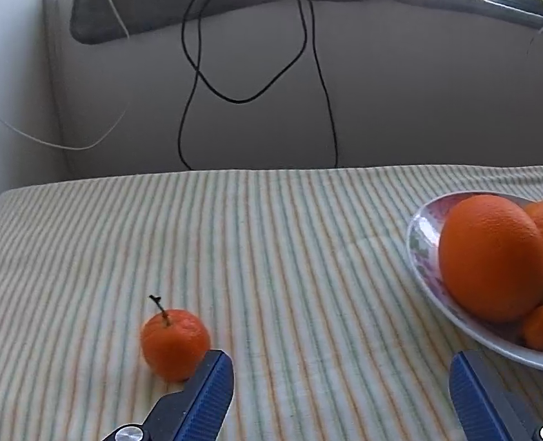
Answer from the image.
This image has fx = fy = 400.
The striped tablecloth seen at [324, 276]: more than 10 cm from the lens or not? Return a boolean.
true
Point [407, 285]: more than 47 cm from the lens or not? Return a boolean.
false
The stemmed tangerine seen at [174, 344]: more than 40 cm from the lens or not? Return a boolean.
false
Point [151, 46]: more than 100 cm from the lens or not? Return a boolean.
false
